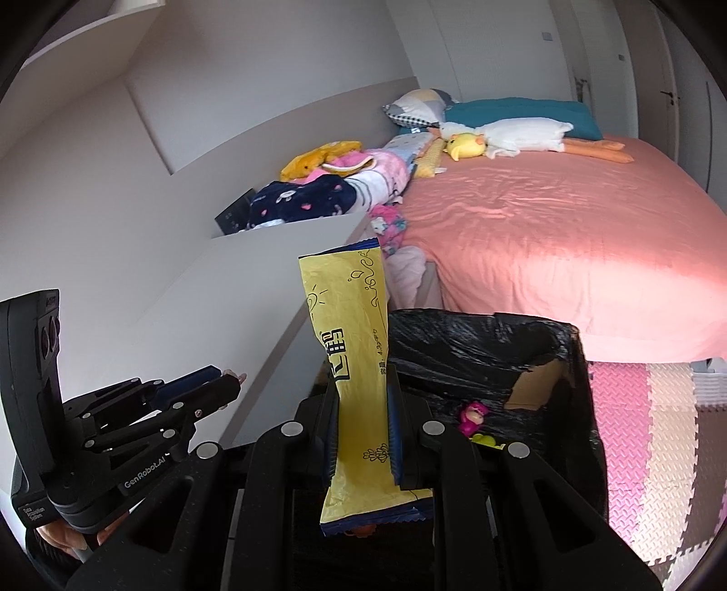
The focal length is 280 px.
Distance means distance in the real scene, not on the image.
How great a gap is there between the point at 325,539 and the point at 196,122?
99.0 cm

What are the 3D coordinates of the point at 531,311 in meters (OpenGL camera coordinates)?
(0.500, -0.016, -0.731)

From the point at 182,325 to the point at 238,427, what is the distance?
252 millimetres

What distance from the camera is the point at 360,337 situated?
11.5 centimetres

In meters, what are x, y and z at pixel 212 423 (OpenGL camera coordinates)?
(-0.153, -0.118, -0.234)

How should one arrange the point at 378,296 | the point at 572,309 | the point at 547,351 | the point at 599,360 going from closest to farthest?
the point at 378,296 < the point at 547,351 < the point at 572,309 < the point at 599,360

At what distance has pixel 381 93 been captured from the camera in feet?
4.714

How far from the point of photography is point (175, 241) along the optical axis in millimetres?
580

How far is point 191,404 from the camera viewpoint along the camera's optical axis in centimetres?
12.9

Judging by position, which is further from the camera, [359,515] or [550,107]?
[550,107]

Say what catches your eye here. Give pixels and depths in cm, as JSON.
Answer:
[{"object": "long yellow snack wrapper", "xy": [352, 359], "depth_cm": 10.8}, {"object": "bin", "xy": [586, 400], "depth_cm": 19.4}]

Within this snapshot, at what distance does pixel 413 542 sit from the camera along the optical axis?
0.304 metres

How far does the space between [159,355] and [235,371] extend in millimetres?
205

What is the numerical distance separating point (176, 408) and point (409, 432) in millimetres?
124

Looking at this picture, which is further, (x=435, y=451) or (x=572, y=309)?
(x=572, y=309)

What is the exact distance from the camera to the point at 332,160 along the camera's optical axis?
31.83 inches

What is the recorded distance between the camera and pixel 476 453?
0.217 ft

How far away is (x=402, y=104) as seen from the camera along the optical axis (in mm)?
1453
